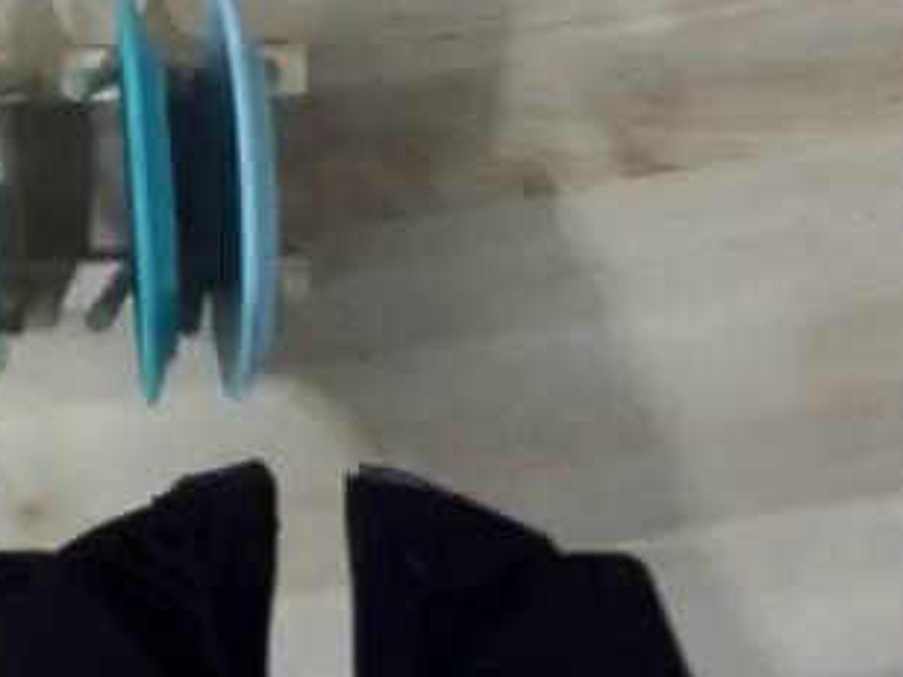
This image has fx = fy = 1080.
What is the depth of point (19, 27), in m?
0.346
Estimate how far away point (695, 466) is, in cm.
40.3
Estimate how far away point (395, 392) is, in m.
0.390
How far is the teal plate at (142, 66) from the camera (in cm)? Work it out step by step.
Actual size: about 9.2 cm
Opposite edges: (136, 6), (163, 379)
Size in the image = sqrt((163 - 136)^2 + (379 - 6)^2) = 374 px
Depth = focal length * actual size / size in the image = 1080 * 9.2 / 374 = 26.6 cm
